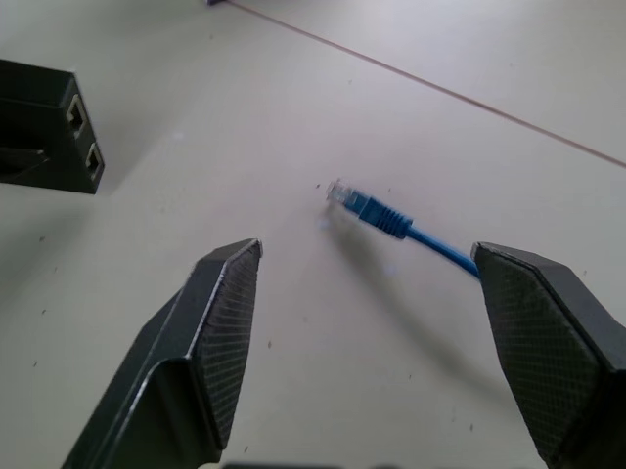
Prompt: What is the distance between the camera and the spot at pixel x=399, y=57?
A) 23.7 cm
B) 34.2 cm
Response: A

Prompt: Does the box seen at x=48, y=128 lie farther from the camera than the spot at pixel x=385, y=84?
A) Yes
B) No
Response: B

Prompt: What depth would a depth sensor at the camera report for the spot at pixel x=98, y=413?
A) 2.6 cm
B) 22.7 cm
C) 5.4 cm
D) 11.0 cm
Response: C

